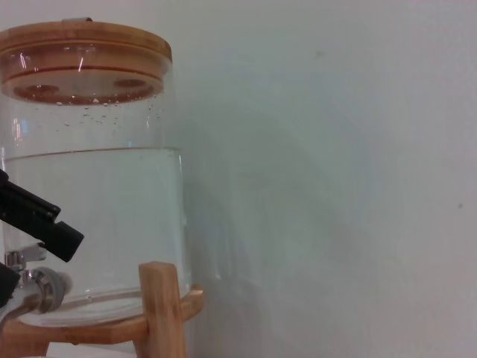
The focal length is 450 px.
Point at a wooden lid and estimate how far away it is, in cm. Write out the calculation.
Position in the image: (83, 60)
Edge pixels: (86, 18), (86, 104)
Size in the image = 104 − 18 = 86 px
Physical size ≈ 6.2 cm
Distance = focal length × physical size / size in the image = 450 × 6.2 / 86 = 32.4 cm
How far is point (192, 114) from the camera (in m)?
0.504
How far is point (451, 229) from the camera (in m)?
0.384
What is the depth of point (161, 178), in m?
0.372
